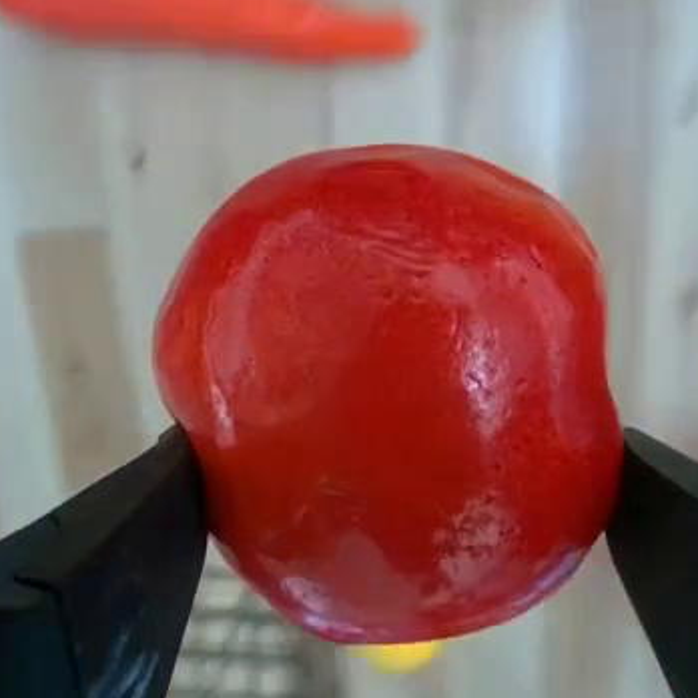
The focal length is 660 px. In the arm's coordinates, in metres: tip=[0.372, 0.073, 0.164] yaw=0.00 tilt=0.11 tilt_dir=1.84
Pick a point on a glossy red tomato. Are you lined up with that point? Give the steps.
Glossy red tomato: at (396, 396)
Spot straight below the gripper: (406, 458)
Offset right in the picture ≈ -0.003 m
Offset up in the picture ≈ 0.019 m
Picture right, in the arm's axes = (cos(yaw), sin(yaw)) = (cos(0.00), sin(0.00)) = (1.000, 0.000)
Picture up, in the arm's axes = (-sin(yaw), cos(yaw)) = (0.000, 1.000)
Move = offset right × picture right + offset up × picture up = -0.003 × (1.000, 0.000) + 0.019 × (0.000, 1.000) = (-0.003, 0.019) m
Target = tip + move = (0.372, 0.073) + (-0.003, 0.019) = (0.369, 0.092) m
Distance to move = √((-0.003)² + 0.019²) = 0.019 m
Lined up (within 0.02 m)? 0.019 < 0.02, so yes
